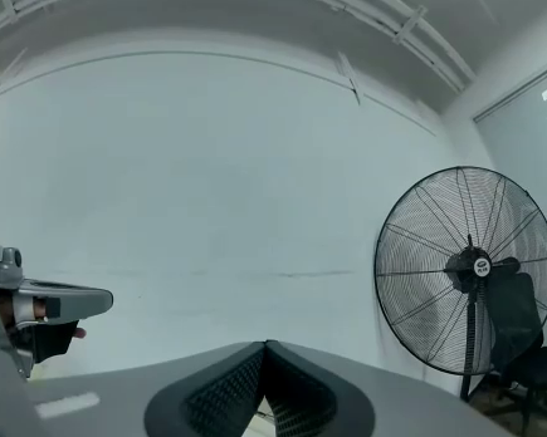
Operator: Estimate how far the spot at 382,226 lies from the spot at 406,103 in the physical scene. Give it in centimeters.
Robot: ~133 centimeters
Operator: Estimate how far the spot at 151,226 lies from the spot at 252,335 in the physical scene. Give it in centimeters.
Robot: ~43 centimeters
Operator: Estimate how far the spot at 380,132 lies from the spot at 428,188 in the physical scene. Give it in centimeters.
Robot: ~50 centimeters
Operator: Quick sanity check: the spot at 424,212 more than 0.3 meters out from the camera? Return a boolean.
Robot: true
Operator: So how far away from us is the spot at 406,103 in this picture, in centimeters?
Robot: ~130 centimeters
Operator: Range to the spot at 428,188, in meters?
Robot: ~0.63 meters
